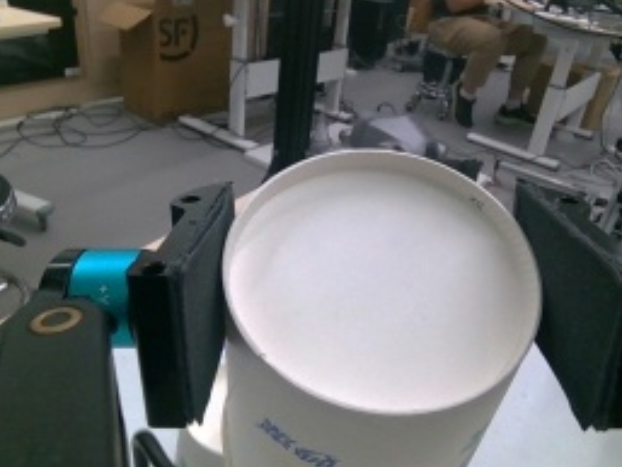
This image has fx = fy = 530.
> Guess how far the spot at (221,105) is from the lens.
8.9 ft
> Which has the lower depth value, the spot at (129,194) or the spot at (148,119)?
the spot at (129,194)
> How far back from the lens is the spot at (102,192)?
6.2 ft
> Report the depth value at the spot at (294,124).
4.8 ft
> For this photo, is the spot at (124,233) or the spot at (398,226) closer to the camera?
the spot at (398,226)
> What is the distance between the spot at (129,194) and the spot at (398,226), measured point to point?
6.3 ft
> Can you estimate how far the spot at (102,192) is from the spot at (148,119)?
2.5 ft
